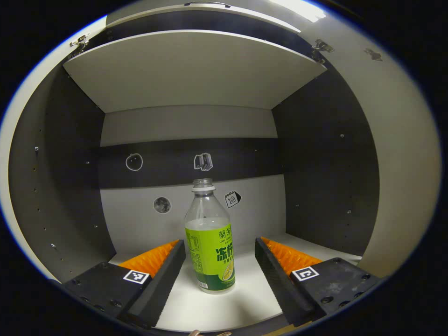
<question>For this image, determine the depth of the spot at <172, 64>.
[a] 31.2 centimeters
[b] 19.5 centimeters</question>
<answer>b</answer>
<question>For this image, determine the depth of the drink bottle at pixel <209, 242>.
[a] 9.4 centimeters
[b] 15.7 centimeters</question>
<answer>b</answer>
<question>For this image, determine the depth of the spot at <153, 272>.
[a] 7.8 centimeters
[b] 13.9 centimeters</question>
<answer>a</answer>
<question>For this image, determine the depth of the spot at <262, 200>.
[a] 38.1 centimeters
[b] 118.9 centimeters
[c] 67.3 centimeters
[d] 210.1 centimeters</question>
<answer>a</answer>
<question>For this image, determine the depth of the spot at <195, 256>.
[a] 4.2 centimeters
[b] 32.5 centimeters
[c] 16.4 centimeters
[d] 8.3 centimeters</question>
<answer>c</answer>
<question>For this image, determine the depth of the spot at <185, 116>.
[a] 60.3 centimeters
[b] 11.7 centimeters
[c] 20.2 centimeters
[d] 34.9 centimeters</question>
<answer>d</answer>
